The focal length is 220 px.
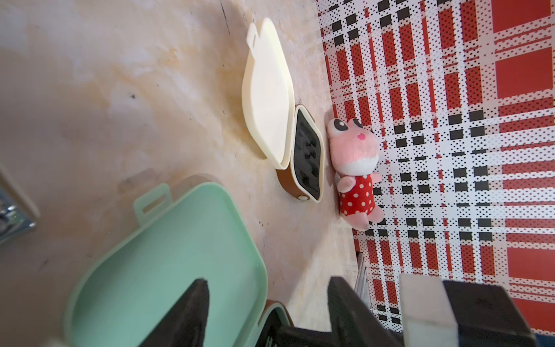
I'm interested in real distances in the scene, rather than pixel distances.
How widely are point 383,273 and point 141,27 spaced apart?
711 mm

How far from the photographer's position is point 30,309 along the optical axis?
0.250ft

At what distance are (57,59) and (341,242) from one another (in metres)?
0.465

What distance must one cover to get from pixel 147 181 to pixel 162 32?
89 millimetres

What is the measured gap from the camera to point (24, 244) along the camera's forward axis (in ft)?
0.248

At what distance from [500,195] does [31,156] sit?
681 millimetres

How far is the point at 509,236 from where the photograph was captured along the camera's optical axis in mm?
484

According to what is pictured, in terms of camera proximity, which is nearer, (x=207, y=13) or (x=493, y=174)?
(x=207, y=13)

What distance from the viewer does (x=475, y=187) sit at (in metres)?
0.488

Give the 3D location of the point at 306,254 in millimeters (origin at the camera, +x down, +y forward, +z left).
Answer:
(102, 299, -39)

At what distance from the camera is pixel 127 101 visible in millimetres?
111

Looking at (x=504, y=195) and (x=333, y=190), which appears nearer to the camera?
(x=333, y=190)

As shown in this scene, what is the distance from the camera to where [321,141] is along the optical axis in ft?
1.142

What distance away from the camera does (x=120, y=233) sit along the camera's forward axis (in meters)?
0.103

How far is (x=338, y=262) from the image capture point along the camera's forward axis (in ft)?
1.394

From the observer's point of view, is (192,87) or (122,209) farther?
(192,87)

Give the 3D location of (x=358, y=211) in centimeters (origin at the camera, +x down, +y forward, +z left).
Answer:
(6.8, 42.5, -15.2)

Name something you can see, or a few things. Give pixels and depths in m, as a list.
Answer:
- open cream case [270, 94]: 0.186 m
- pink plush [355, 168]: 0.410 m
